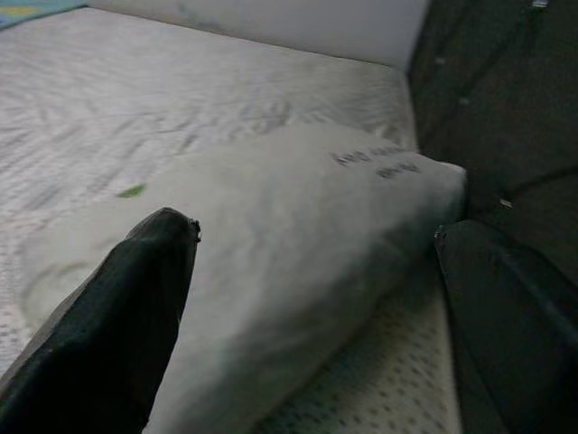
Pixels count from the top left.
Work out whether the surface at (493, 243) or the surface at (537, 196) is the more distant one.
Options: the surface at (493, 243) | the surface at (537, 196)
the surface at (537, 196)
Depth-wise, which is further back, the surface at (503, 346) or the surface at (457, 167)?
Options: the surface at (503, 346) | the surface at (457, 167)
the surface at (457, 167)
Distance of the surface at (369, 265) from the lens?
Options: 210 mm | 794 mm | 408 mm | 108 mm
408 mm
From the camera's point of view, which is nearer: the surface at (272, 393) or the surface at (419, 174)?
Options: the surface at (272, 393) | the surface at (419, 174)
the surface at (272, 393)
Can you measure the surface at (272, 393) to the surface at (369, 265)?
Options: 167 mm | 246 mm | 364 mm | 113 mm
167 mm
